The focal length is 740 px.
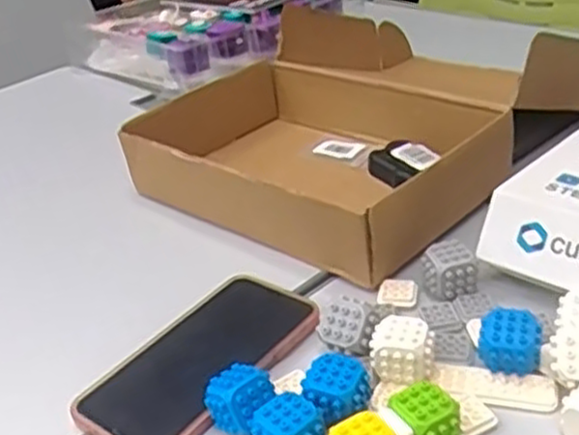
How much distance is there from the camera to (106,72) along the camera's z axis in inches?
42.30

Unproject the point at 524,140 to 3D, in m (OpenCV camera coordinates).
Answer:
(0.219, -0.071, 0.689)

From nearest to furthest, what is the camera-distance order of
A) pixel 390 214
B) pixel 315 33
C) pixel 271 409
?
pixel 271 409 → pixel 390 214 → pixel 315 33

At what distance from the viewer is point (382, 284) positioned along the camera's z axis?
1.806ft

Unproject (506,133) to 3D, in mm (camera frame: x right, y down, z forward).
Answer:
(181, -70, 618)

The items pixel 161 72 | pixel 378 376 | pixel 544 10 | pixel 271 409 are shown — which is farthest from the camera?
pixel 544 10

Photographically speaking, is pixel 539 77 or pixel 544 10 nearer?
pixel 539 77

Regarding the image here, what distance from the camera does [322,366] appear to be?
439 mm

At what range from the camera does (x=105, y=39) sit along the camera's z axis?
42.34 inches

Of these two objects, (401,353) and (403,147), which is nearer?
(401,353)

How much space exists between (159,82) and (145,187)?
288 mm

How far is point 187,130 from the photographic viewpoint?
768mm

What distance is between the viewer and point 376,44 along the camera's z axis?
3.095 feet

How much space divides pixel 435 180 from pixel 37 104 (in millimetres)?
718

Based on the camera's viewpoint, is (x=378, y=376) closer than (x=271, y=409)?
No

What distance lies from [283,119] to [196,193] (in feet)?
0.70

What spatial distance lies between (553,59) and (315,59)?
0.953ft

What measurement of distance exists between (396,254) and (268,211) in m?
0.12

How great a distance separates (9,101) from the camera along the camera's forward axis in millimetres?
1061

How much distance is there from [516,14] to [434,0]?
0.524 feet

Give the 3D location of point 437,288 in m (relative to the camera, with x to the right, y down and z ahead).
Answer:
(0.105, 0.051, 0.528)

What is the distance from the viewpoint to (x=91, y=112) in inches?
42.92

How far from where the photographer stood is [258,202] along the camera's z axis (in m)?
0.61
